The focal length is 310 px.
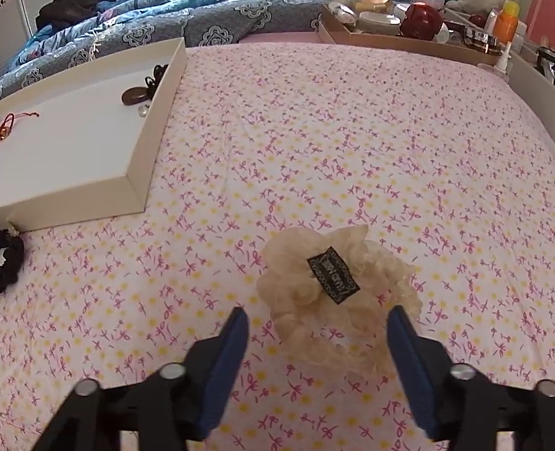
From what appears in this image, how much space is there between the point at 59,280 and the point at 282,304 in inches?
5.81

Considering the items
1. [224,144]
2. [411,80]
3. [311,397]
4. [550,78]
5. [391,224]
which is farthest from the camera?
[550,78]

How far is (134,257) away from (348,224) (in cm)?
12.9

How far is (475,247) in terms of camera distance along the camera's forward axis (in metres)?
0.16

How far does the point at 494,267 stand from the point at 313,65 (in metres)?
0.27

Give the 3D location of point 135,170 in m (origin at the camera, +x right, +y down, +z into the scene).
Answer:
(-0.090, -0.034, 0.179)

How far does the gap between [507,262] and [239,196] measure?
17.7 centimetres

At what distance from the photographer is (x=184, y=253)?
0.17 metres

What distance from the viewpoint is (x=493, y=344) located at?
0.417ft

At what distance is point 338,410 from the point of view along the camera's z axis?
0.12 metres

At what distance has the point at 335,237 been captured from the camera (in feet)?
0.52

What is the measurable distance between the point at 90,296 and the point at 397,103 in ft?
0.96

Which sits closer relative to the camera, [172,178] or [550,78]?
[172,178]

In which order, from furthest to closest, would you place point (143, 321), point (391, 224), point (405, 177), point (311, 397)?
1. point (405, 177)
2. point (391, 224)
3. point (143, 321)
4. point (311, 397)

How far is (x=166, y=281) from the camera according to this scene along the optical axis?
16.2 cm

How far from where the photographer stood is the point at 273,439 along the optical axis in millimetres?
112

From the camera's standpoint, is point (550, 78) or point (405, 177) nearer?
point (405, 177)

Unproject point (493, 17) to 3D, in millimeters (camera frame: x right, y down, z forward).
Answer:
(438, -453, 426)

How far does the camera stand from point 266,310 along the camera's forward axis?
15.1 cm

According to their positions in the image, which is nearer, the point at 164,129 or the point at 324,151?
the point at 324,151

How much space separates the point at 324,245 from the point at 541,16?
0.94 m

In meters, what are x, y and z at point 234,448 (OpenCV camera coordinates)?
(-0.022, 0.097, 0.110)

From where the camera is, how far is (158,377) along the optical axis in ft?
0.24
